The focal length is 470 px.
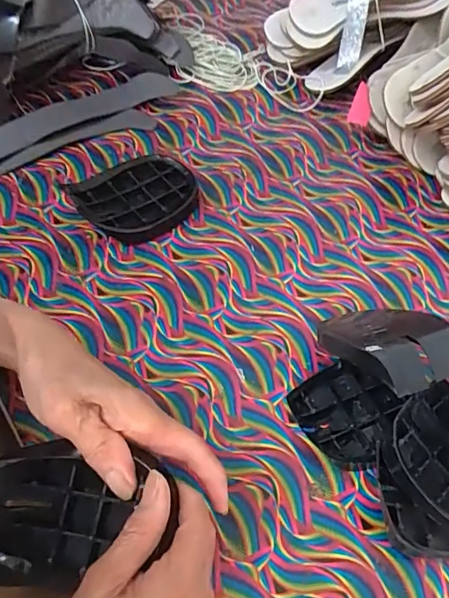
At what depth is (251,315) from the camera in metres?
0.445

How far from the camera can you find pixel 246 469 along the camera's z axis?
1.193ft

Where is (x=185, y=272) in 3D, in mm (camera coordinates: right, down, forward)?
(-38, -23, 472)

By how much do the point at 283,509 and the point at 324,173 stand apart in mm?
366

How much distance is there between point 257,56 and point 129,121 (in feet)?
0.632

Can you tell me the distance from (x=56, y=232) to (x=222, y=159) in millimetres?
196

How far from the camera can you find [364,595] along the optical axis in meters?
0.314

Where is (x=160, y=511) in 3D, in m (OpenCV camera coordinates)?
(-0.035, 0.116, 0.247)

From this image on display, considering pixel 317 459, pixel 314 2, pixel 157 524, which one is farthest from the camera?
pixel 314 2

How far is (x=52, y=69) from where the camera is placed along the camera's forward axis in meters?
0.607

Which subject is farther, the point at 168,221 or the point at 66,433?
the point at 168,221

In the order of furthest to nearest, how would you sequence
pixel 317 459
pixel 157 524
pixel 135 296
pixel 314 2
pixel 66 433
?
pixel 314 2 > pixel 135 296 > pixel 317 459 > pixel 66 433 > pixel 157 524

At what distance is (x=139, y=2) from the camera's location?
1.984 feet

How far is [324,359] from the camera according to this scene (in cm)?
41.9

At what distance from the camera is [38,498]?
0.297m

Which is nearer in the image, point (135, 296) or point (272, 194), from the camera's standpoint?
point (135, 296)

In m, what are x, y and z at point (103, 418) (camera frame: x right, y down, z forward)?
(-0.070, 0.070, 0.271)

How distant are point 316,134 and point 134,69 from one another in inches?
9.47

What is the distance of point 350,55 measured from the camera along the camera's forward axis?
0.624 m

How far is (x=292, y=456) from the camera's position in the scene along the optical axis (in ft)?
1.211

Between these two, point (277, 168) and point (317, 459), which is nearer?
point (317, 459)

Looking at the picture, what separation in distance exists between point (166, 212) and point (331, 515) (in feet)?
1.071

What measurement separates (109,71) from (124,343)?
1.240ft
